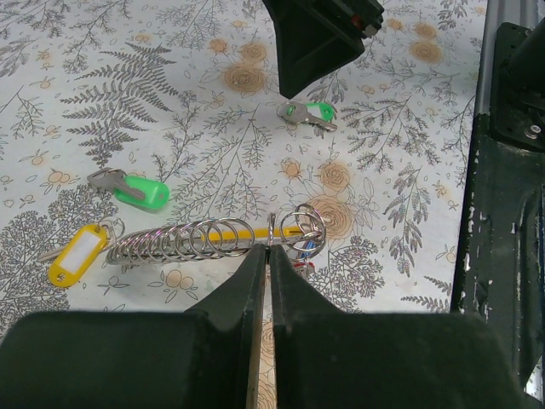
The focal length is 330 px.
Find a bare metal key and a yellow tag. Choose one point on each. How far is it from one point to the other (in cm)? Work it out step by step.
Bare metal key: pixel (294, 112), depth: about 31.5 cm
Yellow tag: pixel (89, 240), depth: about 23.6 cm
Offset in the image plane: about 18.9 cm
Depth offset = 31.5 - 23.6 = 7.9 cm
Straight-line distance = sqrt(offset in the image plane^2 + depth offset^2) = sqrt(18.9^2 + 7.9^2) = 20.5 cm
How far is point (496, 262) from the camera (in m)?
0.264
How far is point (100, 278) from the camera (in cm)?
23.0
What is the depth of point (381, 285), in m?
0.247
